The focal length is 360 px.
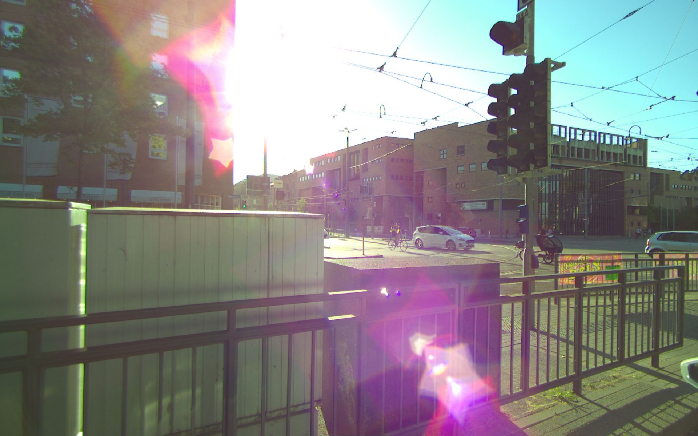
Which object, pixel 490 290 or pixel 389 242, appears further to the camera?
pixel 389 242

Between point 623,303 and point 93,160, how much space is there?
28.1 m

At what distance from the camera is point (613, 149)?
73346mm

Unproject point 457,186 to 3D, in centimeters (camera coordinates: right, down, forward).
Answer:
(2044, -627, 6881)

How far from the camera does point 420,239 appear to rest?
25985 mm

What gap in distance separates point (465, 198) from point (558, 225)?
17149 mm

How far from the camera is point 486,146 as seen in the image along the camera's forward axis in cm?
531

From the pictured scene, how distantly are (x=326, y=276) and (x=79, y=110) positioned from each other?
31.6 ft

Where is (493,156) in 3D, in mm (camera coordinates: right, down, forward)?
(2105, -920, 5294)

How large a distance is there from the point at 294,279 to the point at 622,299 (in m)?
7.58

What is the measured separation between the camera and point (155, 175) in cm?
2516

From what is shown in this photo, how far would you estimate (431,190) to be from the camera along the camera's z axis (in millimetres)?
73752

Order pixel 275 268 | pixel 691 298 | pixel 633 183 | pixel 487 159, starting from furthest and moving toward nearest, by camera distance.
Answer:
pixel 633 183, pixel 275 268, pixel 691 298, pixel 487 159

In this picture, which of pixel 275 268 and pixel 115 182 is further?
pixel 115 182

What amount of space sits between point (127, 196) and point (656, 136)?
2987cm

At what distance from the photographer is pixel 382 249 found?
22029 mm

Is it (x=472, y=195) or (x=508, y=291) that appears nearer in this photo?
(x=508, y=291)

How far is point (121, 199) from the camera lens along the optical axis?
24.1 meters

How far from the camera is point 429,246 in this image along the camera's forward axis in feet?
81.7

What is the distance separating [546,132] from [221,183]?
1022 inches

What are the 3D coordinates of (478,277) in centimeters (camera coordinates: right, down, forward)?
(376, 162, 1065)

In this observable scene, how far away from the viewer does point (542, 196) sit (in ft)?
214

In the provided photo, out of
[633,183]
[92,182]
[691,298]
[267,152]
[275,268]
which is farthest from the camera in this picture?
[633,183]
